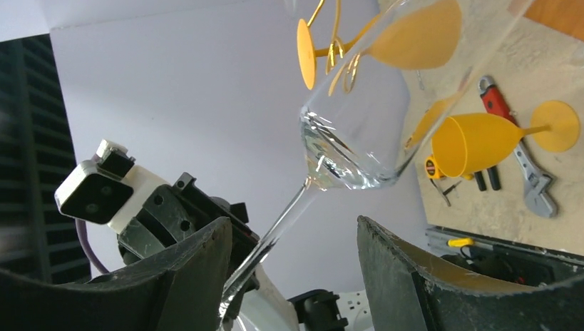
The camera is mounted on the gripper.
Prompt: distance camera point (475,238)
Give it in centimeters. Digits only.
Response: 67.2

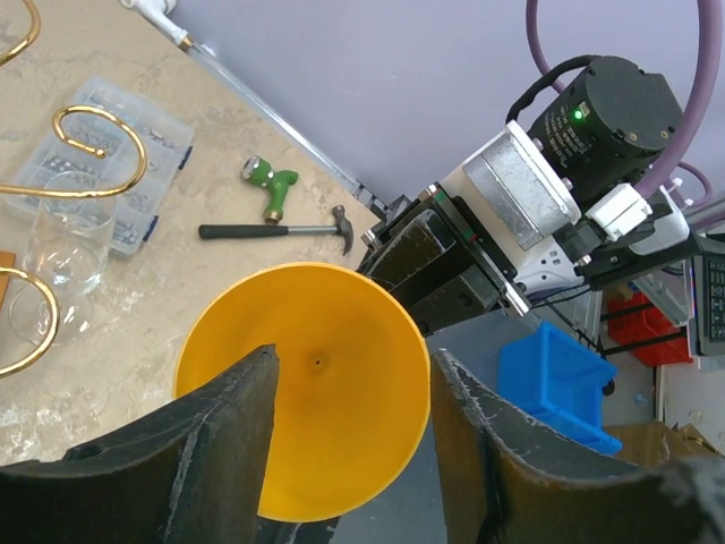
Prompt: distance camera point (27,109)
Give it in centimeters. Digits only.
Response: 59.1

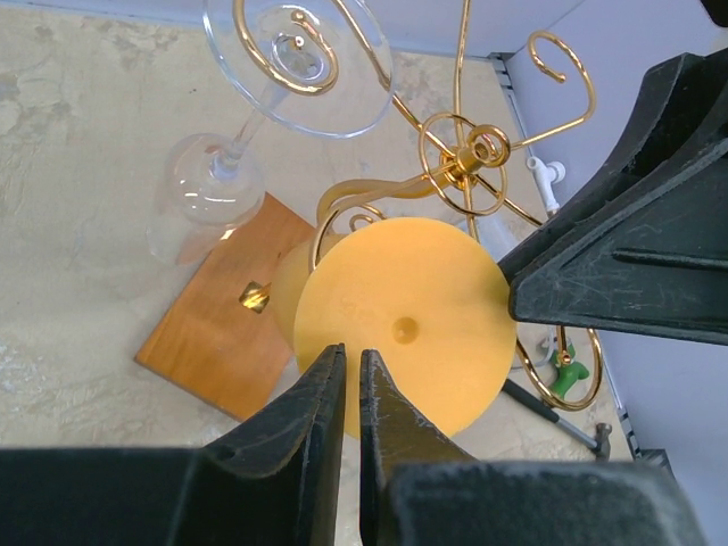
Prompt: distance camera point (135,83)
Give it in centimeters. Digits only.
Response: 50.6

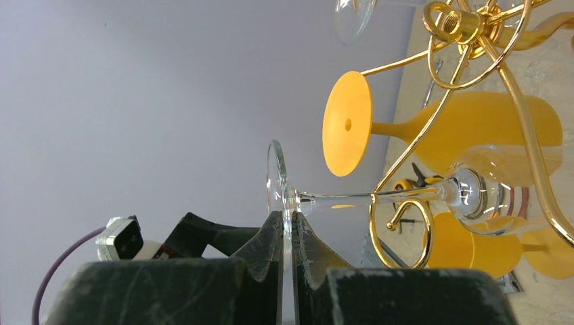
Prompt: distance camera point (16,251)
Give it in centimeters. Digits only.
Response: 69.4

